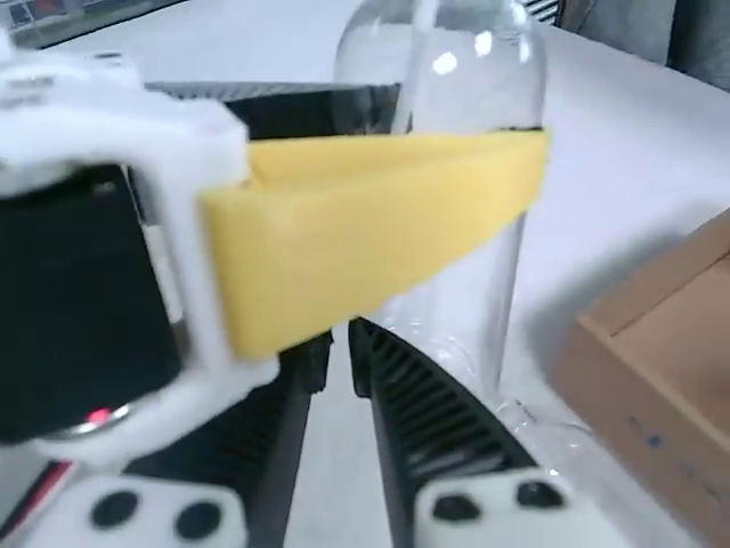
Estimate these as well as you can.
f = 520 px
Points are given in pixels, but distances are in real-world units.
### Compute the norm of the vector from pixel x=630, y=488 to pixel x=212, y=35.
approx. 22.5 inches

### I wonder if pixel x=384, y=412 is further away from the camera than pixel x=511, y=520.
yep

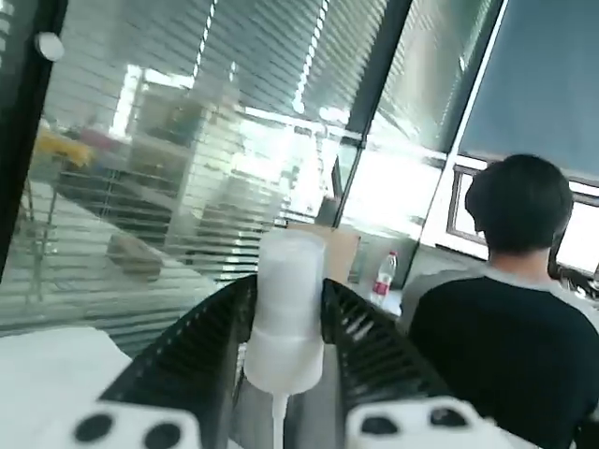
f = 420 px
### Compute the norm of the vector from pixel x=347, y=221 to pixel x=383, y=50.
approx. 21.0 inches

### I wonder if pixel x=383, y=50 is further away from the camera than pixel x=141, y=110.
yep

